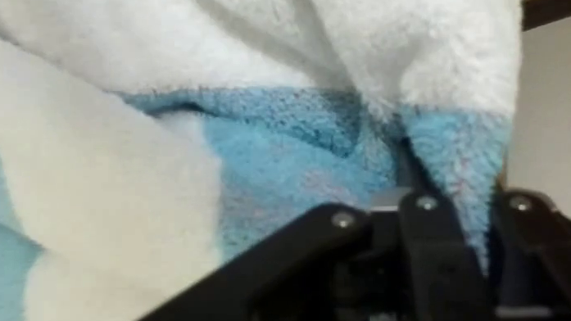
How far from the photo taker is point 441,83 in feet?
0.44

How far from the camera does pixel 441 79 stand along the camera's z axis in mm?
135

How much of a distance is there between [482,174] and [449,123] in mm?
14

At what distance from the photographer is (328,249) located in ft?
0.38

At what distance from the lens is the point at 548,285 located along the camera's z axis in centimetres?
10.1

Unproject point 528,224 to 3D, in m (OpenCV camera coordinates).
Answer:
(0.050, 0.013, 0.120)

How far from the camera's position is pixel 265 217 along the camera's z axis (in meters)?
0.15

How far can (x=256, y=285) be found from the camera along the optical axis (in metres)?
0.10

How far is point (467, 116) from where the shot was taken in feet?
0.44

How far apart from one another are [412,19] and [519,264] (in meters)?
0.06

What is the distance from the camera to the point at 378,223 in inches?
4.91

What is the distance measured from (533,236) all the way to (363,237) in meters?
0.03

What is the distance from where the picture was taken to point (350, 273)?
0.399ft

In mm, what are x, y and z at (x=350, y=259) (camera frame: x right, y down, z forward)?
(13, 20, 120)

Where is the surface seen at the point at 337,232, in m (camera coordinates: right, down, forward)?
(0.010, 0.014, 0.119)

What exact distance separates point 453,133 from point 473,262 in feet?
0.14
